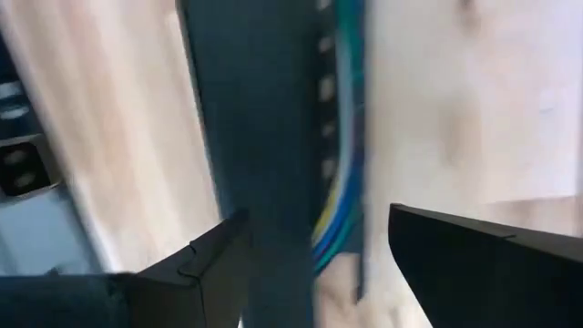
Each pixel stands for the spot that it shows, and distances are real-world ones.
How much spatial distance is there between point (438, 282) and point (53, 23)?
0.282 metres

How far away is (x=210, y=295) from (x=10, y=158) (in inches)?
9.90

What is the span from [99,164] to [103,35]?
100 mm

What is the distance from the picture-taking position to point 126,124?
0.725 feet

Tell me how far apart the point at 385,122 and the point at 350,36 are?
0.053 m

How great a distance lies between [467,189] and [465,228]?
0.121 metres

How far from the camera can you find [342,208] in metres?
0.180

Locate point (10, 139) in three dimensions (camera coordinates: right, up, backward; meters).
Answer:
(-0.215, 0.020, -0.222)

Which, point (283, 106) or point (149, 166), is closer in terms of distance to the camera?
point (283, 106)

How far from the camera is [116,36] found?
0.200 meters

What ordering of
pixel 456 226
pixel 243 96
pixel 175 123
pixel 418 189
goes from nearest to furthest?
pixel 456 226, pixel 243 96, pixel 418 189, pixel 175 123

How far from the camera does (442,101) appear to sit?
0.163 metres

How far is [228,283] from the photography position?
7.5 cm

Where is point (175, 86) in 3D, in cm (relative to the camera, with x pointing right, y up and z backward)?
(-8.1, 5.5, -20.1)

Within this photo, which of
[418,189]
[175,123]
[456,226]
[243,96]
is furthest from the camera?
[175,123]

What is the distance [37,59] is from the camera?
22.3cm

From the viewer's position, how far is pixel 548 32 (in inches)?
5.57

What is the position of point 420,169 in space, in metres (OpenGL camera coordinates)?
(0.076, -0.002, -0.177)

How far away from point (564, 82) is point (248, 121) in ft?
0.522

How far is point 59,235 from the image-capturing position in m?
0.278

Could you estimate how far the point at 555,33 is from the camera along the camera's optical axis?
0.141 meters

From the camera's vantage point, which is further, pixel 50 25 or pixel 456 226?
pixel 50 25

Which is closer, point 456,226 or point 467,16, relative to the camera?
point 456,226
